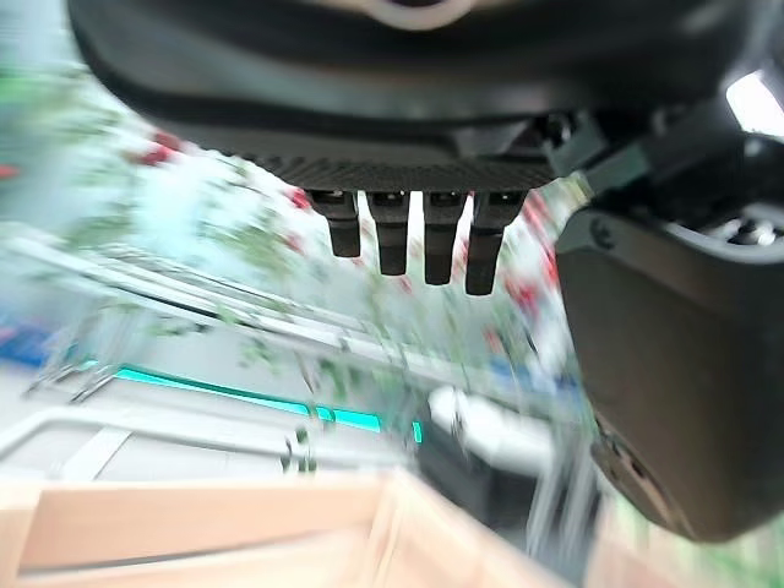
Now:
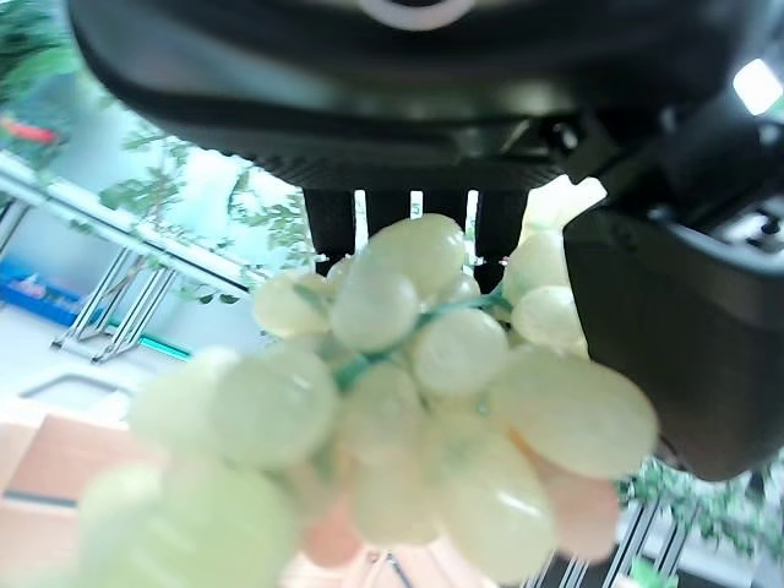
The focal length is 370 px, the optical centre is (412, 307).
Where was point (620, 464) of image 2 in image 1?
moved
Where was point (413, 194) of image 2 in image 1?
on the gripper
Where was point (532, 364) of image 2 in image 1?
moved
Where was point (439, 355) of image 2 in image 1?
moved
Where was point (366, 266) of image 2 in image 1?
moved
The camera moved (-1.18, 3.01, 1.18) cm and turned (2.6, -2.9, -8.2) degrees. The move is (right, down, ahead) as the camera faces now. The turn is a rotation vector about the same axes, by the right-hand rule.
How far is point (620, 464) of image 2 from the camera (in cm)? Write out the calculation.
In image 1: it moved, so can't triangulate
Estimated depth: about 8.7 cm
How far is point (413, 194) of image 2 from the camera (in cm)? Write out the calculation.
In image 1: it moves with the camera, so can't triangulate
Estimated depth: about 11.0 cm
